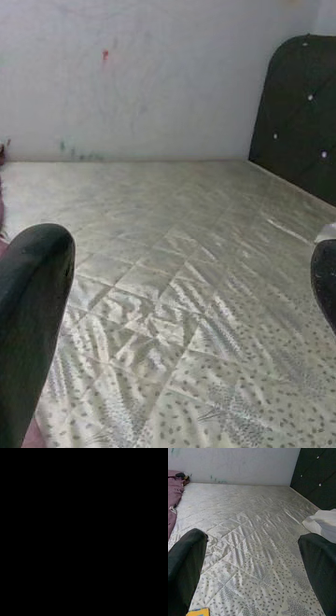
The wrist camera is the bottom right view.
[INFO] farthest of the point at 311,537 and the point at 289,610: the point at 289,610
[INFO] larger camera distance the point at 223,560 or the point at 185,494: the point at 185,494
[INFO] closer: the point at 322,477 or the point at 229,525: the point at 229,525
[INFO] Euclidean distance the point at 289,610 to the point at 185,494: 1.032 metres
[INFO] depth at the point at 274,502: 1.209 metres
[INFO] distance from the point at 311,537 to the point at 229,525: 0.765 metres
